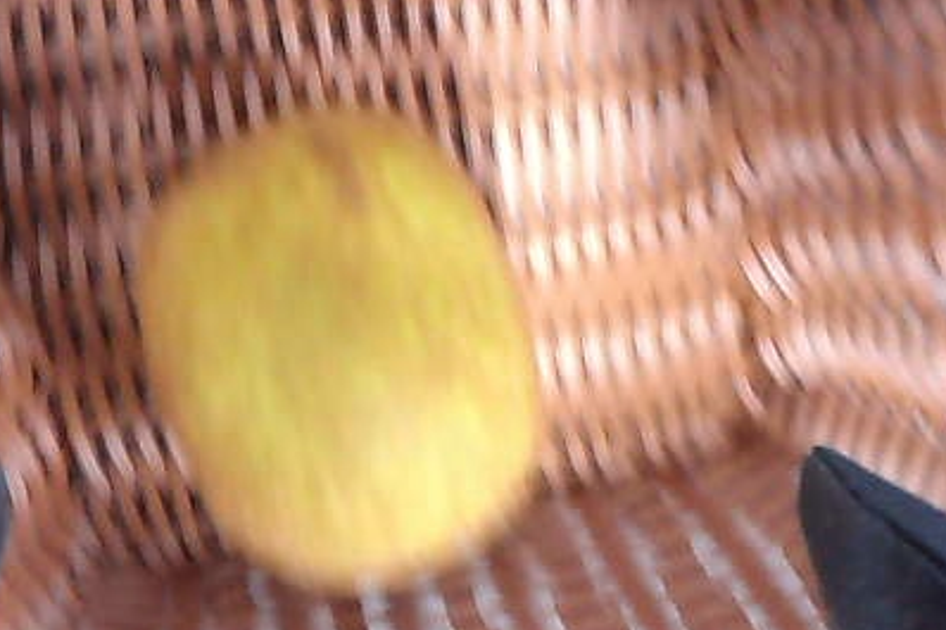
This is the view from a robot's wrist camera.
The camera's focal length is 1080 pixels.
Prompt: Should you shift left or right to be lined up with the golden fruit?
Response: left

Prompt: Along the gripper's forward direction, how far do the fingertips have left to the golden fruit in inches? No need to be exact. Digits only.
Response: 1

